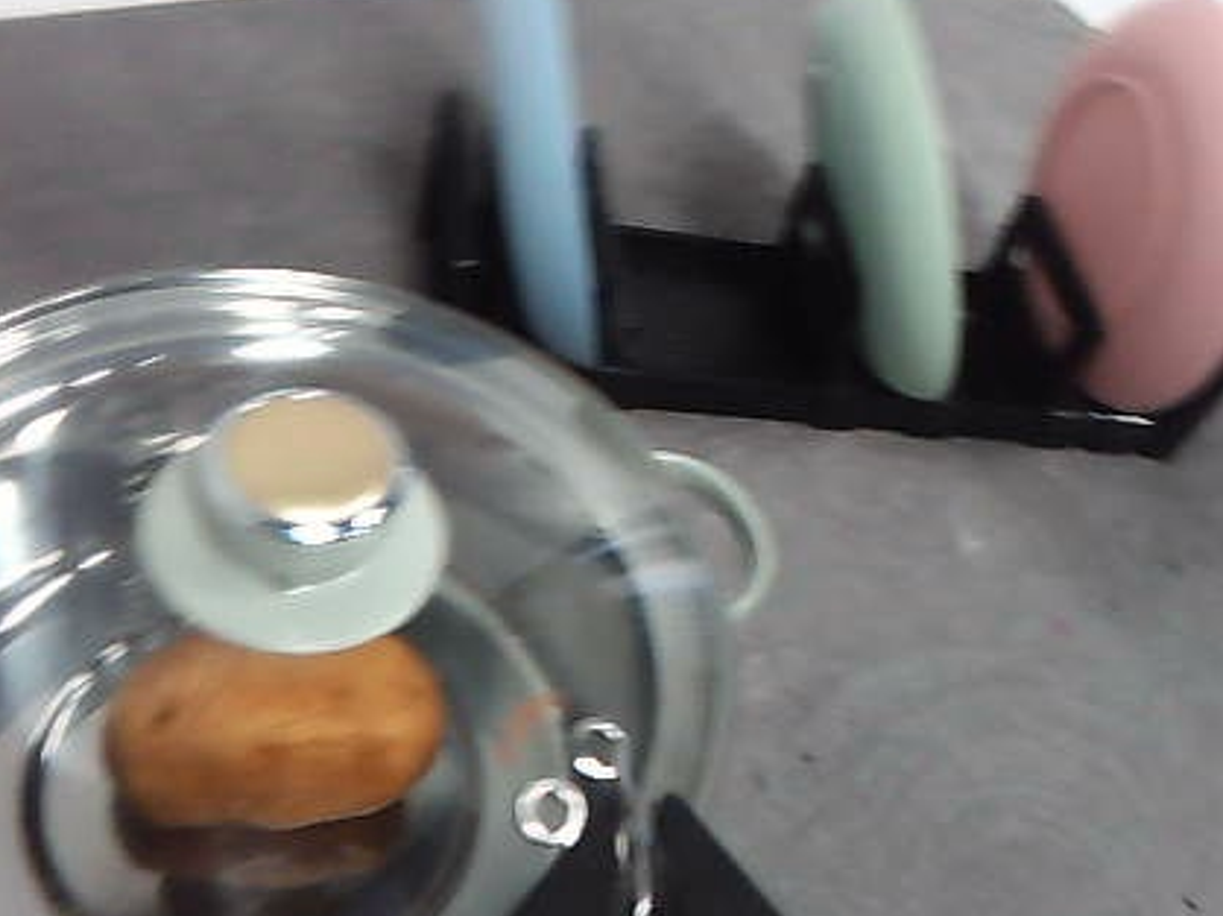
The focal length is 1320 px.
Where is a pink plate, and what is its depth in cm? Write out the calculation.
Location: (1157, 165)
Endpoints: (1157, 1), (1157, 408)
Size in pixels = 408 - 1 = 407 px
Physical size: about 19.0 cm
Distance from the camera = focal length * physical size / size in pixels = 1320 * 19.0 / 407 = 61.6 cm
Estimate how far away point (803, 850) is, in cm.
50.8
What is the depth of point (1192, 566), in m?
0.679
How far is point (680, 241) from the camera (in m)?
0.703
